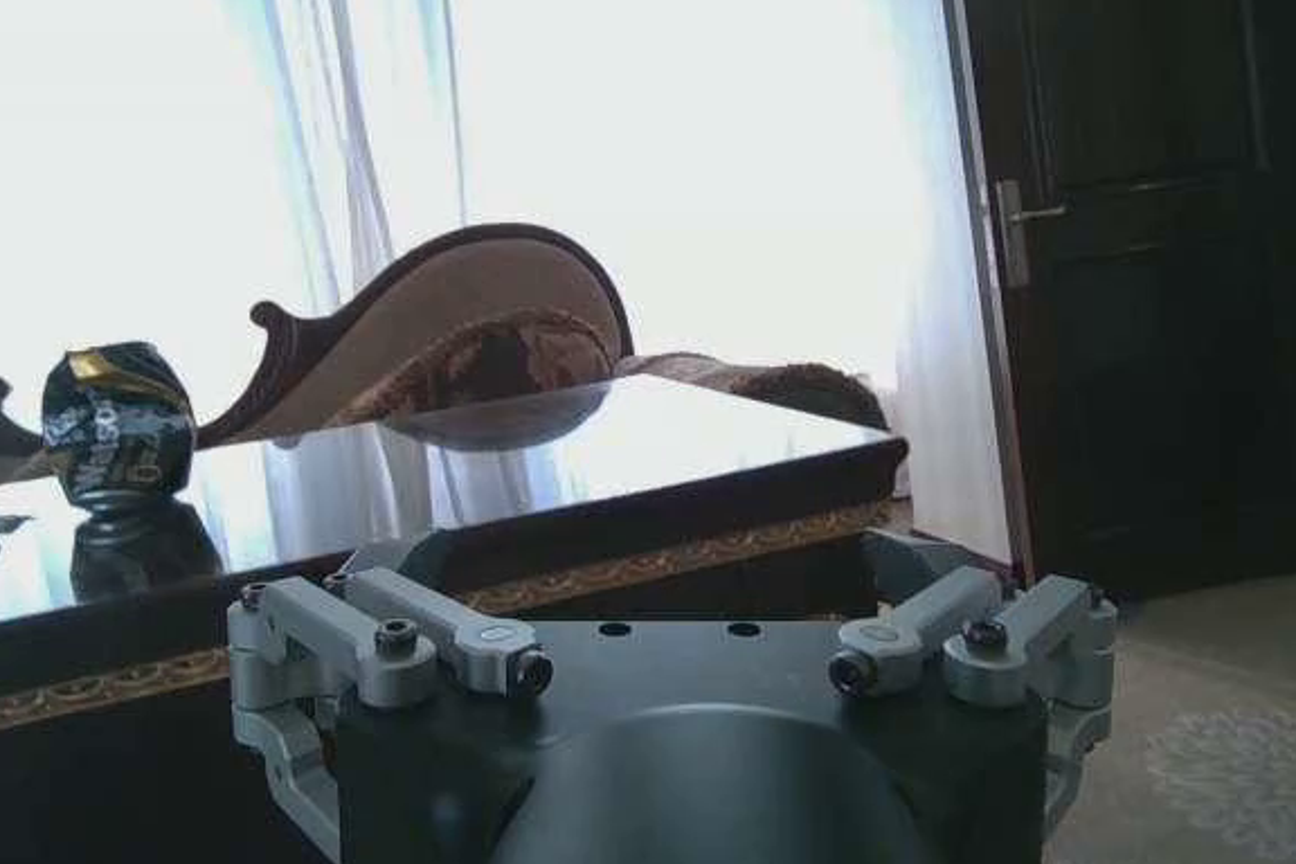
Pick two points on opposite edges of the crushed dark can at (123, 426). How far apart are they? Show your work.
Real size ≈ 8.7 cm
Edges: (44, 440), (192, 414)
Apparent size = √((192 - 44)² + (440 - 414)²) = 150 px
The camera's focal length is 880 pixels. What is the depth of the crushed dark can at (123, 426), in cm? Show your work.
Distance from the camera = focal length · real size / apparent size = 880 · 8.7 / 150 = 51.0 cm
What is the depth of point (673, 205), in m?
2.77
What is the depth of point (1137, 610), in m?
1.90
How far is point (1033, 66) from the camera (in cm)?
187.7
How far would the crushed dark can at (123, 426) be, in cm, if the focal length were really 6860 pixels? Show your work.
Distance from the camera = focal length · real size / apparent size = 6860 · 8.7 / 150 = 397.9 cm
